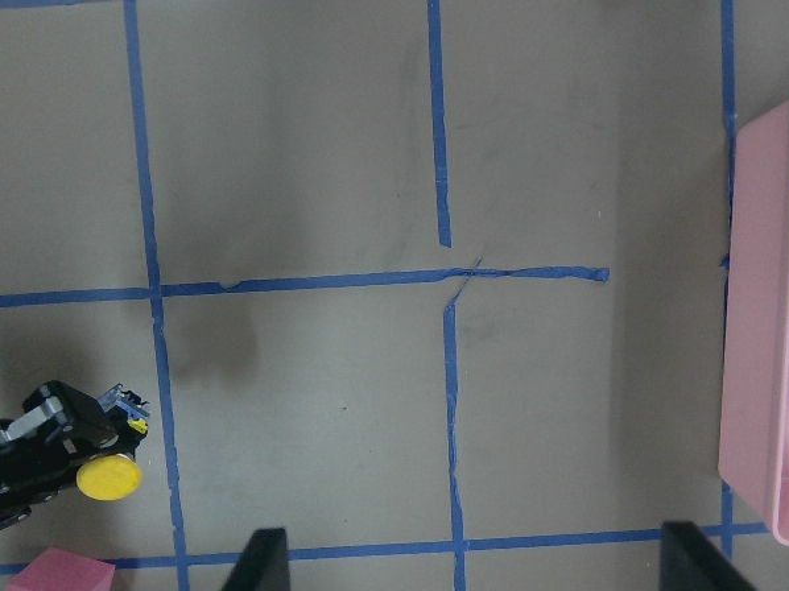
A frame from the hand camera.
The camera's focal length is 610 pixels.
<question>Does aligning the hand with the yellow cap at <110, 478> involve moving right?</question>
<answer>No</answer>
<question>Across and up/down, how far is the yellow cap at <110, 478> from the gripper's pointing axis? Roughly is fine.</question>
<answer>22cm left, 7cm down</answer>
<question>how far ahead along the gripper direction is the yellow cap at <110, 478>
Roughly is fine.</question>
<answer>~23cm</answer>
